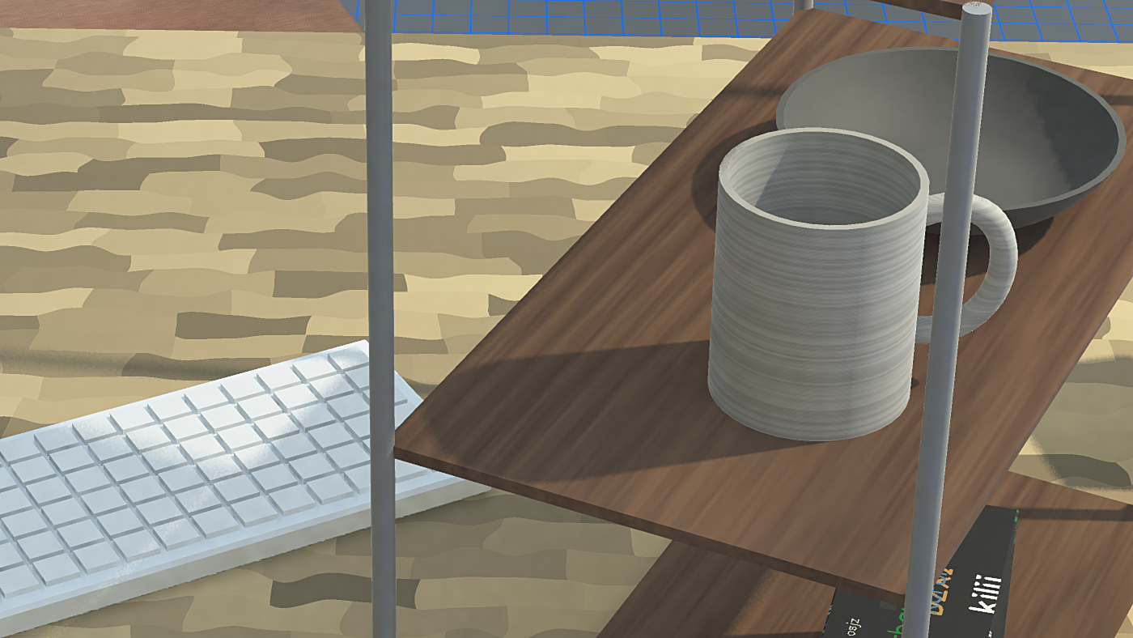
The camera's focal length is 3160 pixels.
<question>Estimate the distance from the camera to the mug located at (829, 288).
A. 1.08 m
B. 1.96 m</question>
<answer>A</answer>
<question>Can you estimate how far the mug located at (829, 288) is from the bowl located at (1021, 127)?
A. 0.38 m
B. 0.16 m
C. 0.24 m
D. 0.10 m</question>
<answer>C</answer>
<question>Which of these is closer to the viewer: point (156, 555) or point (641, 332)?
A. point (641, 332)
B. point (156, 555)</question>
<answer>A</answer>
